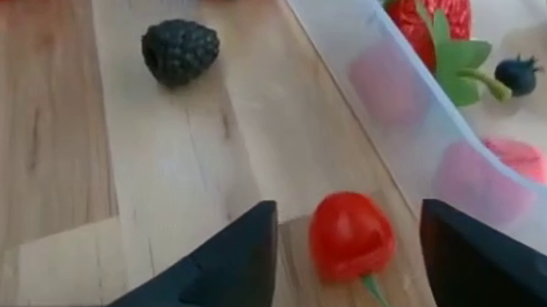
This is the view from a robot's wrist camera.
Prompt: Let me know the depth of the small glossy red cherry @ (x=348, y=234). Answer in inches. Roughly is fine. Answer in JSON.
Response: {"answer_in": 5}

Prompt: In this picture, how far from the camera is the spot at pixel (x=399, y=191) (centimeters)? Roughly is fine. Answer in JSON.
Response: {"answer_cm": 14}

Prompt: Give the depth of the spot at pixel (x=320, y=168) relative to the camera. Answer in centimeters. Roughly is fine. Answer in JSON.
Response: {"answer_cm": 15}

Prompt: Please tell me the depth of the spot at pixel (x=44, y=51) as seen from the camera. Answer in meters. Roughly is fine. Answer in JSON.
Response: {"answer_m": 0.18}

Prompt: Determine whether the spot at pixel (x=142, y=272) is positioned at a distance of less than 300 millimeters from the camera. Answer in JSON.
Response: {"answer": true}

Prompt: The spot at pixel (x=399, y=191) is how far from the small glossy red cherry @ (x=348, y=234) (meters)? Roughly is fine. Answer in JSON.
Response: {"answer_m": 0.03}

